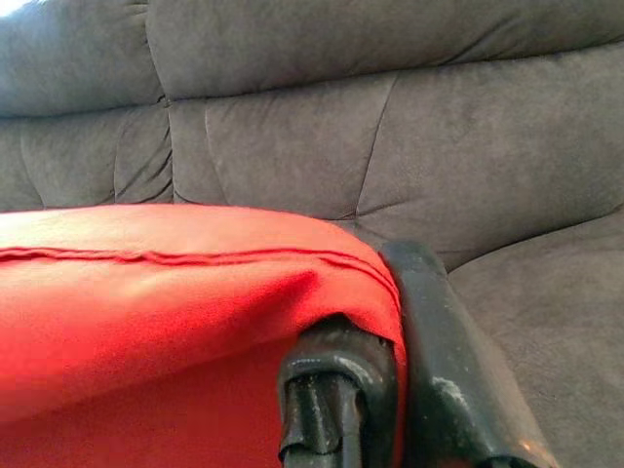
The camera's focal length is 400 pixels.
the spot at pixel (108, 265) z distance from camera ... 65 mm
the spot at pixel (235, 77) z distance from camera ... 572 mm
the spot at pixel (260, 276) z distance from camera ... 60 mm
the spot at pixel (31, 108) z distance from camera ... 805 mm
